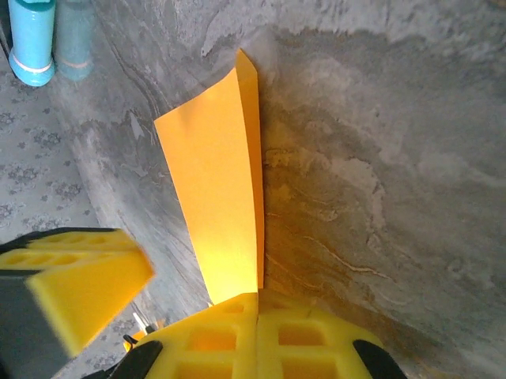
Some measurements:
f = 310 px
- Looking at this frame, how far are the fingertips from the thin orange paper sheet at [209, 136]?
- around 0.06m
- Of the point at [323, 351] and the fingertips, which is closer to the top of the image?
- the fingertips
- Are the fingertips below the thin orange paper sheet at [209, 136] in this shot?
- yes
